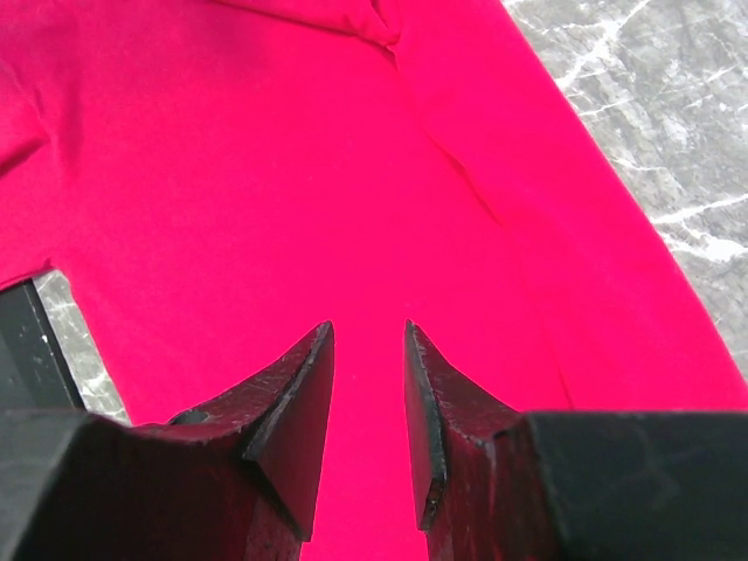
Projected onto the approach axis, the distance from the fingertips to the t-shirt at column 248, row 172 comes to 18.6cm.
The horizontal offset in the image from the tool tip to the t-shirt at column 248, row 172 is 9.3cm to the left.
